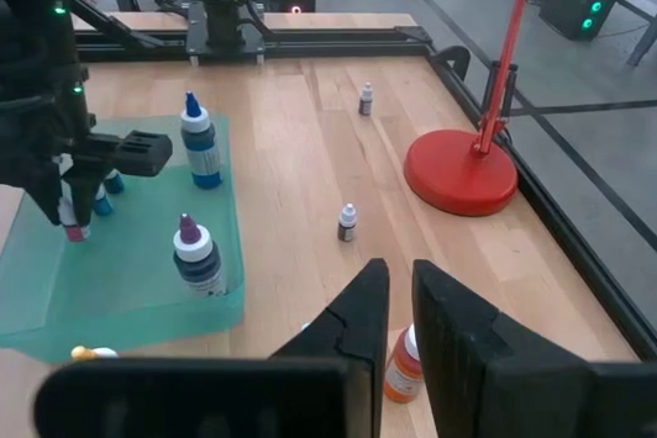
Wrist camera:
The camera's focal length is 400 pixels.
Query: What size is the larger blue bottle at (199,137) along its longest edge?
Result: Approximately 11.5 cm.
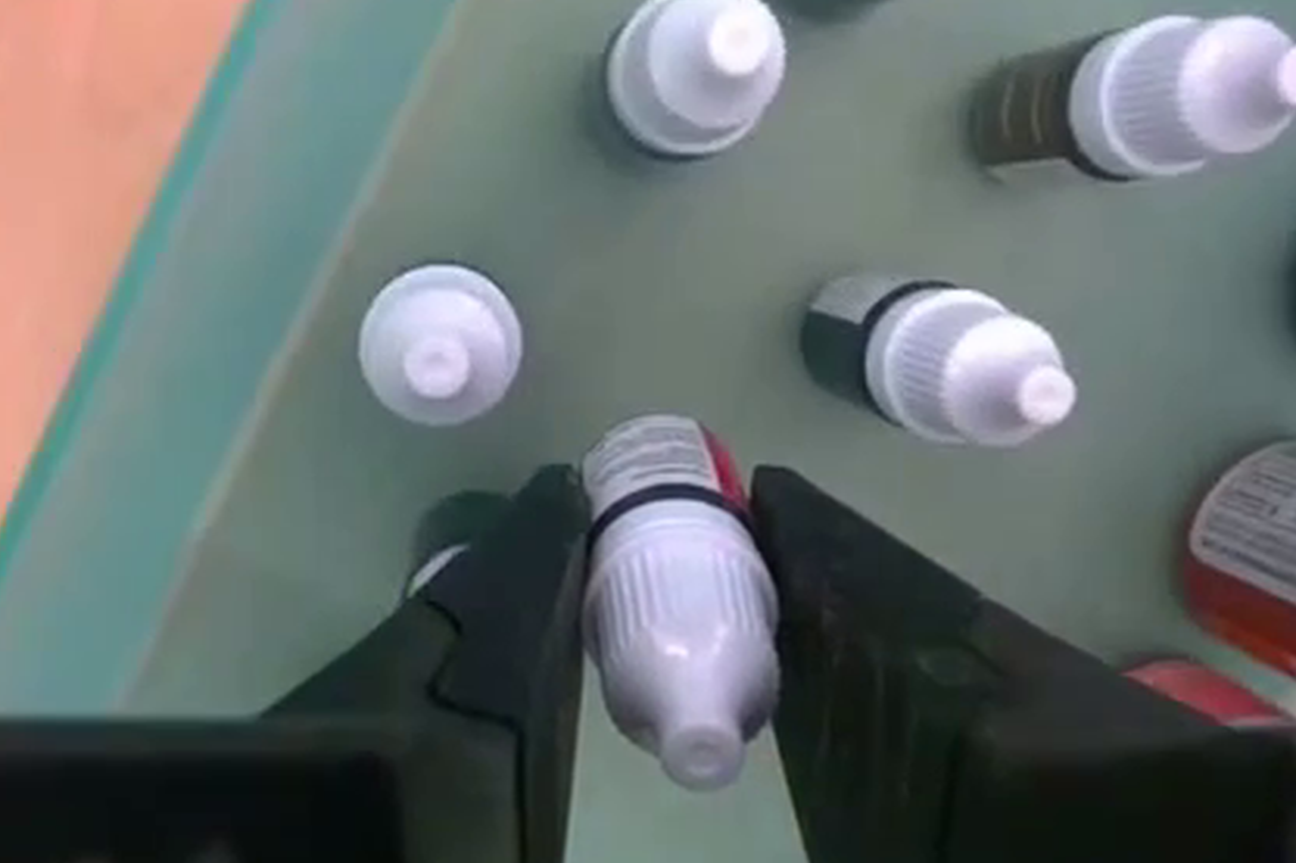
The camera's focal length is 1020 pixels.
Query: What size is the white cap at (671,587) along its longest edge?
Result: Approximately 2.4 cm.
